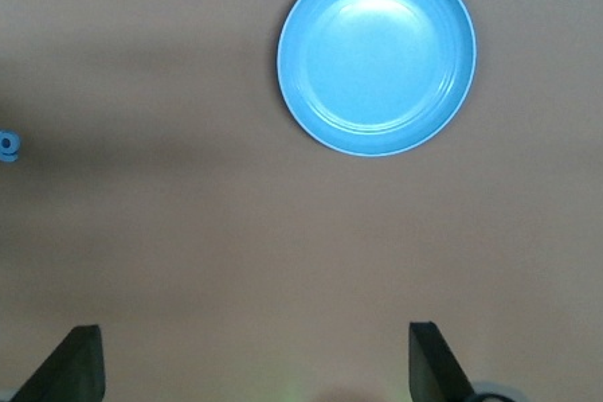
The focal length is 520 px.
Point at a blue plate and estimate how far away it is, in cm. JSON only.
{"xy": [376, 53], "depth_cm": 53.2}
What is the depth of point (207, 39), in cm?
52.6
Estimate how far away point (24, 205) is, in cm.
57.6
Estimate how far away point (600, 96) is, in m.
0.55
